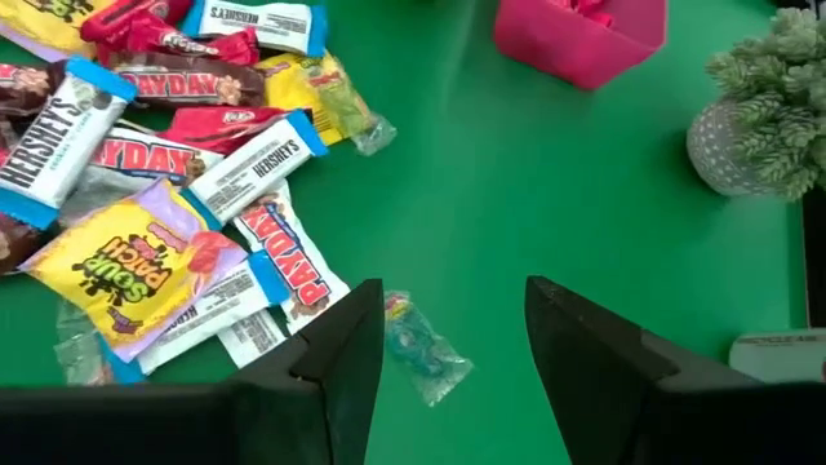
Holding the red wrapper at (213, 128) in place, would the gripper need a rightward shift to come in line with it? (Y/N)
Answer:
N.
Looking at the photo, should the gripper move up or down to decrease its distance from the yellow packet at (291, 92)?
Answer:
up
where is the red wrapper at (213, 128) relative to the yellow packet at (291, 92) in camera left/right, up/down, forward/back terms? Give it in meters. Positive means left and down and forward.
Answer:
(0.038, 0.032, -0.032)
